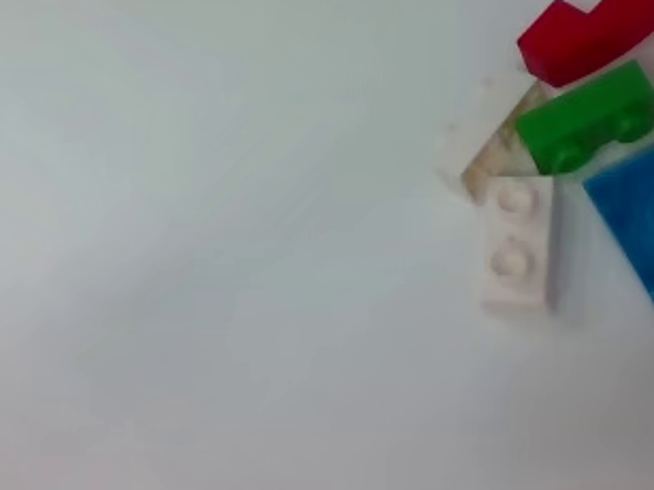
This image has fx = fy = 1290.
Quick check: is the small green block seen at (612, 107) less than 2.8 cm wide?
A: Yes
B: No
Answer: A
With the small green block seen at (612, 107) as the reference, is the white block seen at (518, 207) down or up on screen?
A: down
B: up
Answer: A
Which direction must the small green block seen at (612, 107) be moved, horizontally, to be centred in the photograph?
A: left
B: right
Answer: A
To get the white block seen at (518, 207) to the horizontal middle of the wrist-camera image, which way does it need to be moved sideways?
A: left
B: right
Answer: A
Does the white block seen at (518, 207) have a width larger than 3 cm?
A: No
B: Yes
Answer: A
